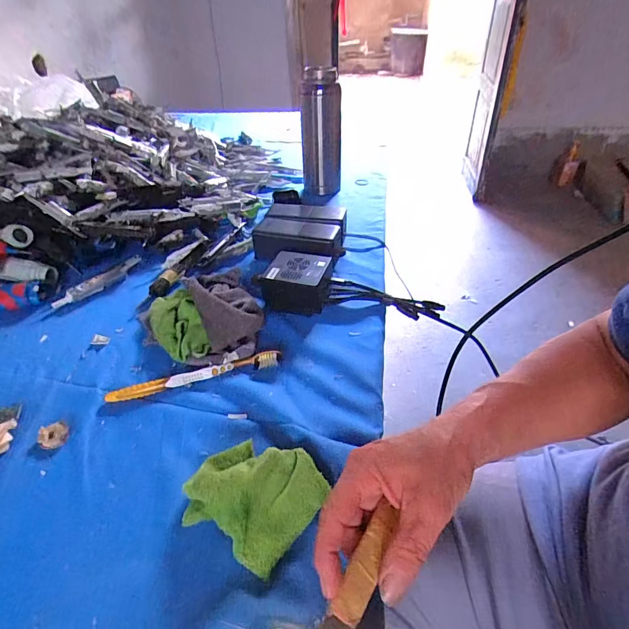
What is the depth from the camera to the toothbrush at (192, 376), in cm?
42.5
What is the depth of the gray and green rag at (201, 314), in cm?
49.1
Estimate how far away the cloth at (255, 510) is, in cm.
31.3
